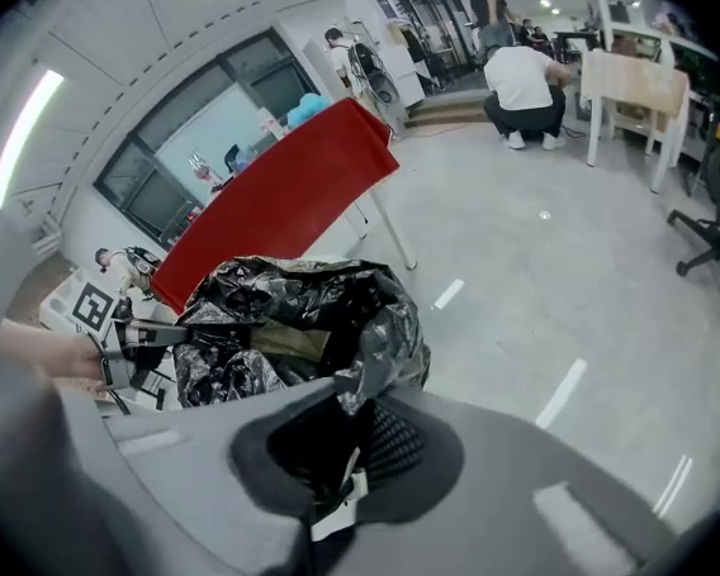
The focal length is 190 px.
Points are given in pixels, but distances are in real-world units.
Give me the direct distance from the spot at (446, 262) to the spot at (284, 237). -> roughly 76.4 centimeters
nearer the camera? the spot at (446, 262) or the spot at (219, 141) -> the spot at (446, 262)
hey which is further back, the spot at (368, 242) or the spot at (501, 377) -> the spot at (368, 242)
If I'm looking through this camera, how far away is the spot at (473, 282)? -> roughly 79.2 centimeters
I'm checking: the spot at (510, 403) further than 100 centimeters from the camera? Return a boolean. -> false
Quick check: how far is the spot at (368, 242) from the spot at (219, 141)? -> roughly 286.5 centimeters
